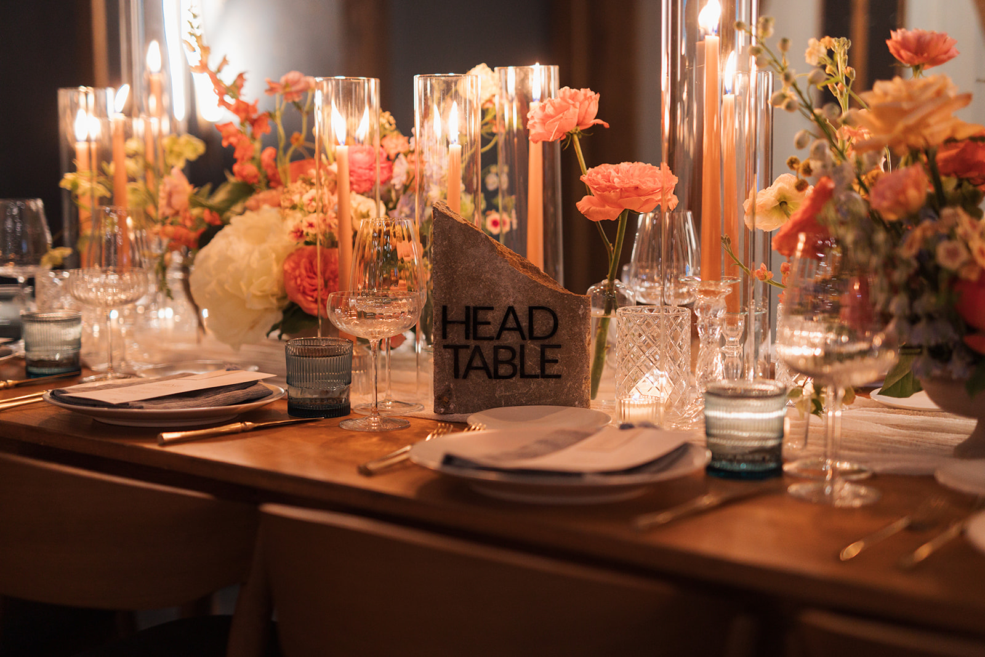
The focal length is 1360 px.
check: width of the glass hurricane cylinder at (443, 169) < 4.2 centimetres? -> no
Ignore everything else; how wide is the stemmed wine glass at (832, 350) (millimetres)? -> 104 millimetres wide.
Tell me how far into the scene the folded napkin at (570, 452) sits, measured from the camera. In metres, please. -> Somewhere near 1.188 metres.
